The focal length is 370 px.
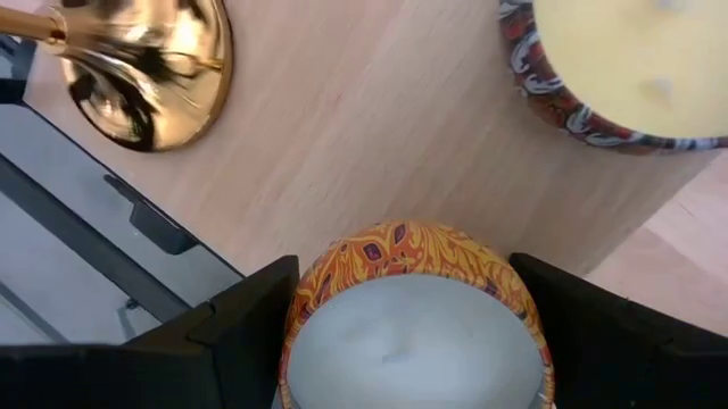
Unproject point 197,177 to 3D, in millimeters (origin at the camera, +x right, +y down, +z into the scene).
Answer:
(-60, -10, 130)

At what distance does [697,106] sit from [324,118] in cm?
8.7

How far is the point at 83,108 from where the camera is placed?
12.7cm

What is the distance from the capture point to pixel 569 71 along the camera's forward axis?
0.07 m

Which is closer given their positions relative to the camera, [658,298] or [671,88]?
[671,88]

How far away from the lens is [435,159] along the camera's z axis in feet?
0.35

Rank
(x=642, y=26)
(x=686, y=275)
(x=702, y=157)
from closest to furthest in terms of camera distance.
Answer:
(x=642, y=26) → (x=702, y=157) → (x=686, y=275)

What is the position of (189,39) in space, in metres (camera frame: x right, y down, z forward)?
(-0.053, -0.050, 0.109)

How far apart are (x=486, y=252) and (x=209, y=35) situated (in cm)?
9.9

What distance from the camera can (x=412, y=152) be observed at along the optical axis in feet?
0.36

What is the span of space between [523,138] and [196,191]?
0.11m

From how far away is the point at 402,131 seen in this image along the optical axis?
0.355 feet

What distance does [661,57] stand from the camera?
0.220 feet

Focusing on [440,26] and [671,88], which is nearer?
[671,88]

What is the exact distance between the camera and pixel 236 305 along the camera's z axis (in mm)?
72

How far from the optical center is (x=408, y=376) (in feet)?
0.26

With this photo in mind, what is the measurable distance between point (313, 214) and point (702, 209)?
0.790ft

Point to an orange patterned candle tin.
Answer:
(415,318)
